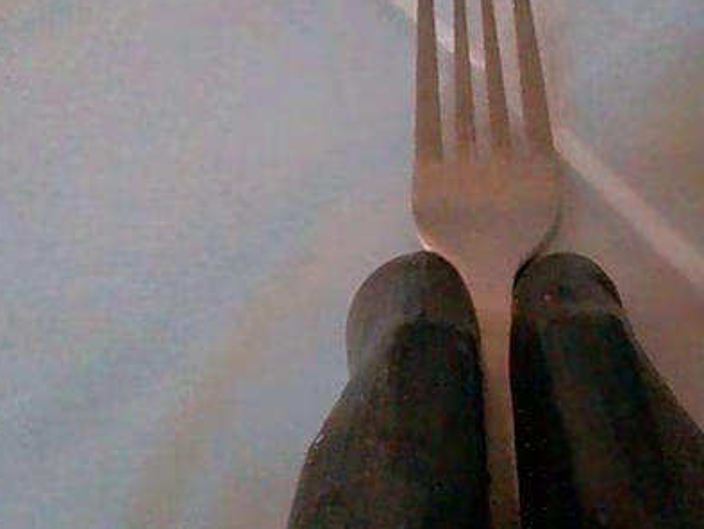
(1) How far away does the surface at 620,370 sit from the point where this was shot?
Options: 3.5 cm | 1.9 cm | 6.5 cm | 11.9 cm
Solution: 6.5 cm
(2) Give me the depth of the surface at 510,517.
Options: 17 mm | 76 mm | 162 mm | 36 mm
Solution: 76 mm
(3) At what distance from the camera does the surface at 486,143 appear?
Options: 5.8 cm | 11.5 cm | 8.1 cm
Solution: 11.5 cm
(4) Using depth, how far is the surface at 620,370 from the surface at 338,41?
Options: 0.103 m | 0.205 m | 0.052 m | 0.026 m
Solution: 0.103 m
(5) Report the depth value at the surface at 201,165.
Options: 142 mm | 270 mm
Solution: 142 mm
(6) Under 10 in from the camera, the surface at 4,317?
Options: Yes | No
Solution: Yes
